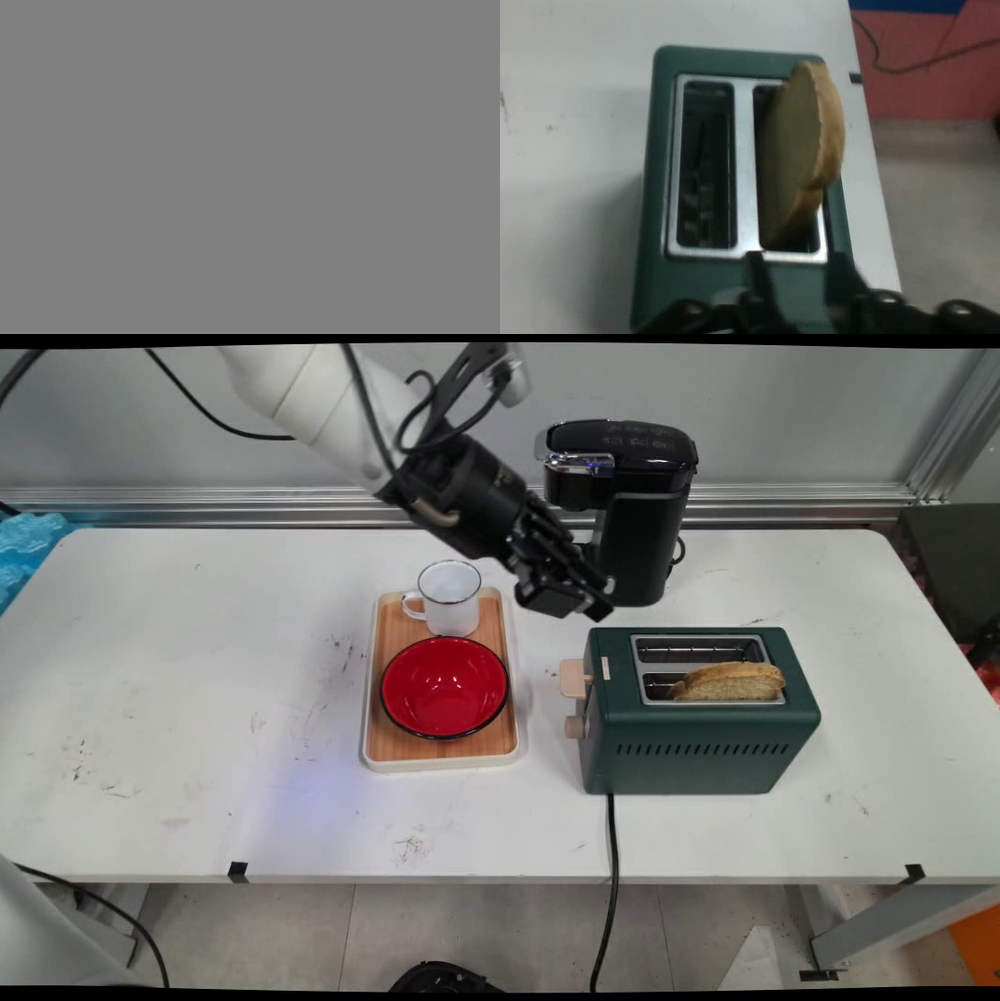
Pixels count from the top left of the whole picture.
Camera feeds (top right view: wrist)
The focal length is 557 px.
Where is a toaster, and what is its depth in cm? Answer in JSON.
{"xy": [651, 189], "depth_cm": 33.5}
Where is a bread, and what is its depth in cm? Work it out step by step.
Position in the image: (802, 153)
Edge pixels: (800, 63), (800, 238)
Apparent size = 238 - 63 = 175 px
Real size ~ 10.9 cm
Distance from the camera = focal length * real size / apparent size = 557 * 10.9 / 175 = 34.7 cm
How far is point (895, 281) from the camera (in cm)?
48.8
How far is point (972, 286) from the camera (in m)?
1.11
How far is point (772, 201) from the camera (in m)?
0.36
